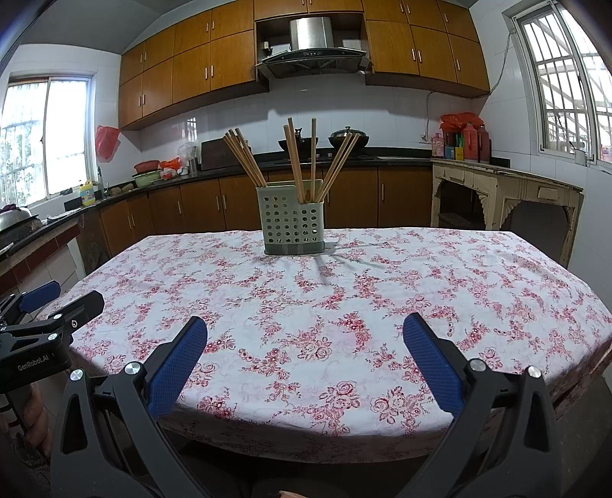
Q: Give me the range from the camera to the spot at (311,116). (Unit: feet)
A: About 6.2 feet.
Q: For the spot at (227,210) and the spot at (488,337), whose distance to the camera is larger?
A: The spot at (227,210).
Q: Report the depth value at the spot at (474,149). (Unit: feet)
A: About 4.8 feet.
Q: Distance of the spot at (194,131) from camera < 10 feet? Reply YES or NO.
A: YES.
